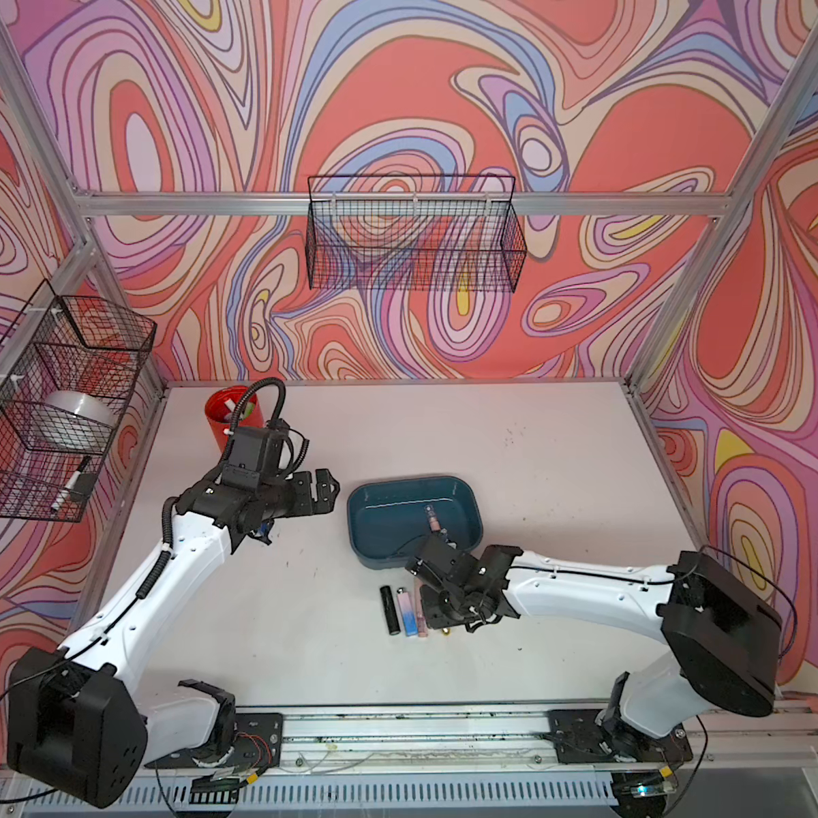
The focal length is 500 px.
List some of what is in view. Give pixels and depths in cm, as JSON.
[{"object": "black lipstick tube", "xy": [391, 615], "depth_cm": 85.8}, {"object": "aluminium base rail", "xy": [568, 748], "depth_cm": 71.8}]
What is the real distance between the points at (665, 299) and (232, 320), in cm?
95.9
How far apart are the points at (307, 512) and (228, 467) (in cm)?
15.1
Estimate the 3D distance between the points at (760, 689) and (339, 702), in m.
0.569
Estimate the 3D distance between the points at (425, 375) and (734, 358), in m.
0.632
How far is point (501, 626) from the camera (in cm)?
86.2
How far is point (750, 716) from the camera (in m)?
0.451
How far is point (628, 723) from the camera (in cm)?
63.2
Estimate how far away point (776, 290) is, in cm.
82.7
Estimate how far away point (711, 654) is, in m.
0.428
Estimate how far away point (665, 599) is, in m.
0.465
